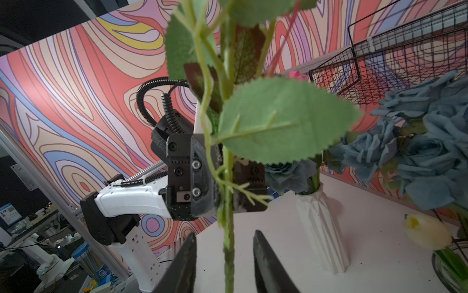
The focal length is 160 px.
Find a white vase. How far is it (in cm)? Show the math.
Pixel: (319, 220)
Opposite edges: (307, 236), (338, 225)
Size in the image = √((338 - 307)² + (236 - 225)²) = 33 px
Actual size ≈ 8.1 cm
Depth = focal length × actual size / size in the image = 160 × 8.1 / 33 = 39.3 cm
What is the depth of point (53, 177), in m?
0.64
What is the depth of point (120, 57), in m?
0.64
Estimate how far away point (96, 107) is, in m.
0.64
